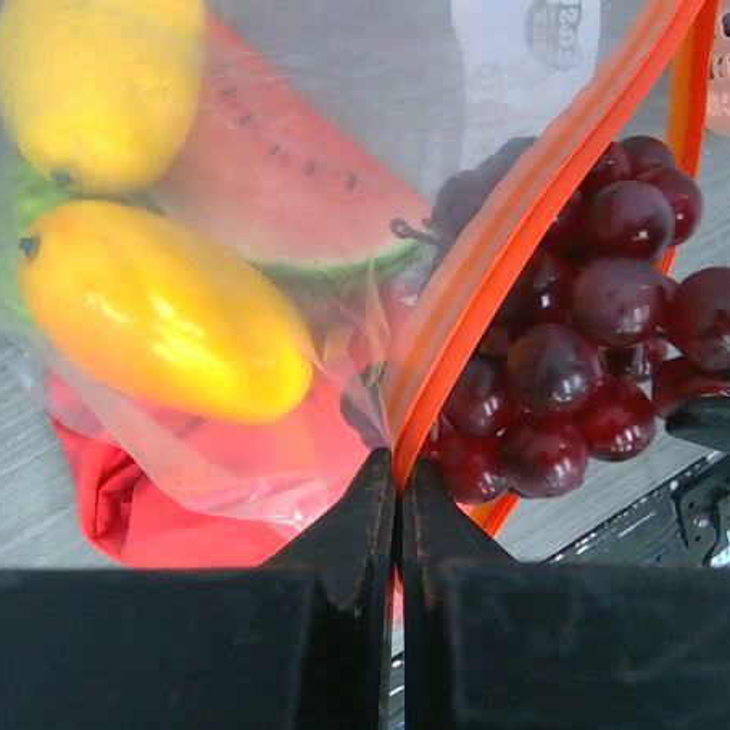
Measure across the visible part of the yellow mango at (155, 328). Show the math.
Real size ≈ 6.4 cm
Endpoints: (123, 391), (203, 238)
Apparent size = √((203 - 123)² + (391 - 238)²) = 173 px
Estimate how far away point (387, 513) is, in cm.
10.5
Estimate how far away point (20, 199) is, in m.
0.252
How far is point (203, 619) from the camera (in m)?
0.033
